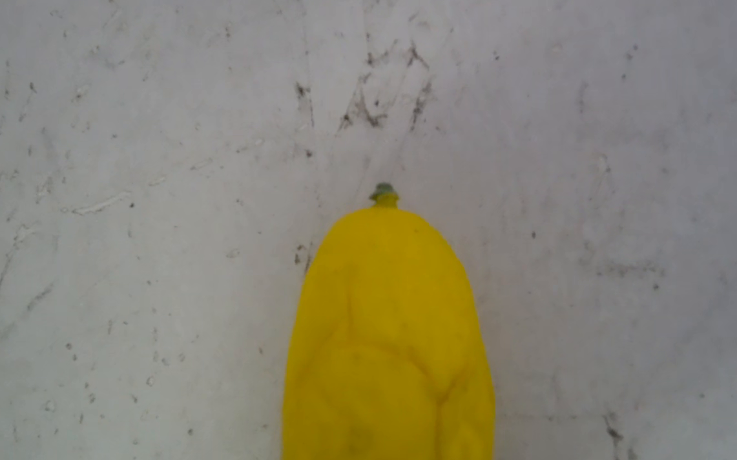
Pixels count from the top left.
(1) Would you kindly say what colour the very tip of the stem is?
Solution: The very tip of the stem is dark green.
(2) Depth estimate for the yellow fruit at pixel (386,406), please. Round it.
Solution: The range from the camera to the yellow fruit at pixel (386,406) is 0.08 m.
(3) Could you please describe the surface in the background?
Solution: It is a pale, whitish-grey surface with dark scuffs and scratches.
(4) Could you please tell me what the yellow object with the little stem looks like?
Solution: A fruit, possibly a toy one
